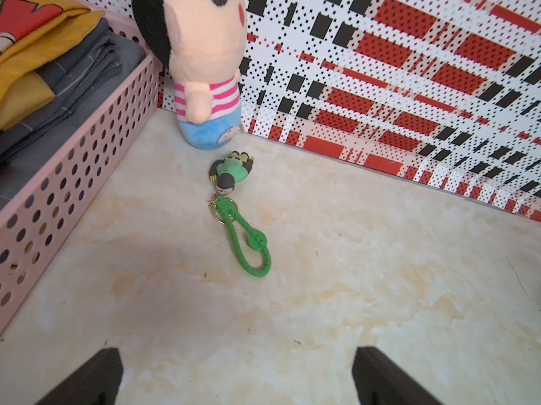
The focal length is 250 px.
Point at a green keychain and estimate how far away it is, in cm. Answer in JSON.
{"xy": [231, 169], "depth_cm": 29.1}
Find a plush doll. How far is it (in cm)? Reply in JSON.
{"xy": [194, 30], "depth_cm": 21.0}
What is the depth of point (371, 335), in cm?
25.0
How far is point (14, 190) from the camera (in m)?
0.162
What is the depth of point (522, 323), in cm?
31.4
